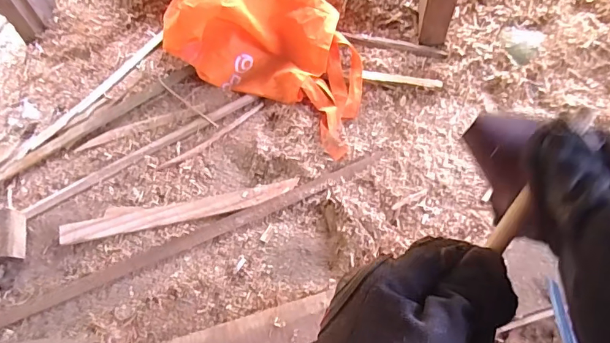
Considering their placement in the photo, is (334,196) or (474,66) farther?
(474,66)

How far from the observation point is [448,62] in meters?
0.916

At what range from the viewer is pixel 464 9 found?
3.062 ft

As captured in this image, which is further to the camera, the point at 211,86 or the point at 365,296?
the point at 211,86

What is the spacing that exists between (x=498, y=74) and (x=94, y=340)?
0.873 metres

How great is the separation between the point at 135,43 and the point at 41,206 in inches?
15.05

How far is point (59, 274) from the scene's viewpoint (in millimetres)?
772

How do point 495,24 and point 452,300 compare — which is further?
point 495,24

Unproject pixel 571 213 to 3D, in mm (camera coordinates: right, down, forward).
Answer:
(125, 20, 206)

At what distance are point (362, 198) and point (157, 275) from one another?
14.96 inches

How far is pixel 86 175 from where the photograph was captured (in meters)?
0.866

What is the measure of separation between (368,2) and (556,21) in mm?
383

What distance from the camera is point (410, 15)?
3.073ft

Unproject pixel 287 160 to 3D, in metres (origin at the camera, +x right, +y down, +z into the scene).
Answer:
(-0.032, -0.018, 0.849)

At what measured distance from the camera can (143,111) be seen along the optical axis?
918 mm

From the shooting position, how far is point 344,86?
0.914 metres

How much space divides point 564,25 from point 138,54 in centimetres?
87.5

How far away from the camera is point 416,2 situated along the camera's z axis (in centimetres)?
93.5

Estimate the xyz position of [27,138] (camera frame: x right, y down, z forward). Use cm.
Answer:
(-54.0, -6.2, 90.4)

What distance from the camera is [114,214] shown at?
0.826m

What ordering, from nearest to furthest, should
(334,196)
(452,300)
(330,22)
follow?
(452,300)
(334,196)
(330,22)

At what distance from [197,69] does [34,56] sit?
14.15 inches

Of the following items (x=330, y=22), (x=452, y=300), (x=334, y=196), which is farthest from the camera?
(x=330, y=22)
